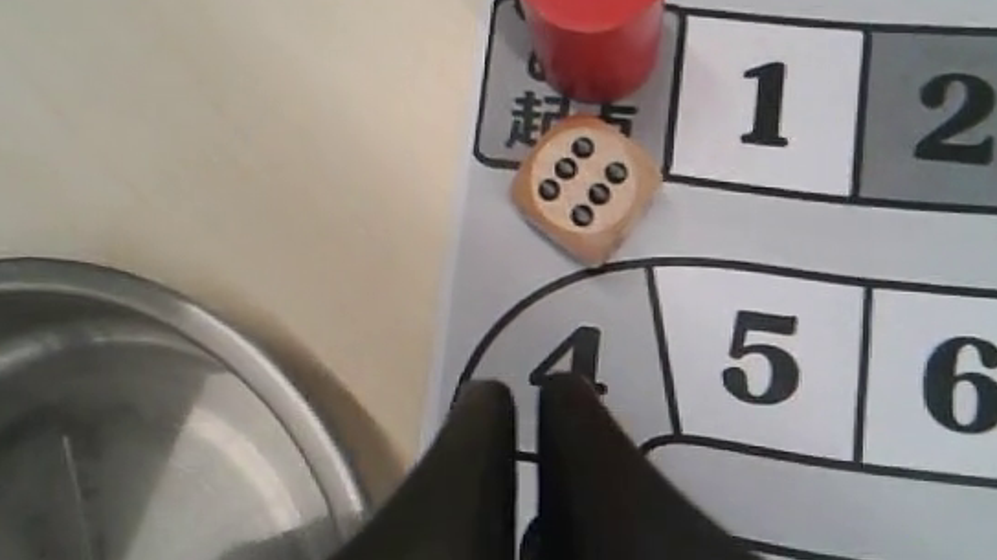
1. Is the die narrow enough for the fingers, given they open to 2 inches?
yes
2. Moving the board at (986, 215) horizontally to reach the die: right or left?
left
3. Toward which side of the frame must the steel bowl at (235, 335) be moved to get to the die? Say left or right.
right
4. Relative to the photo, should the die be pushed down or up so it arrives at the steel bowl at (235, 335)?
down
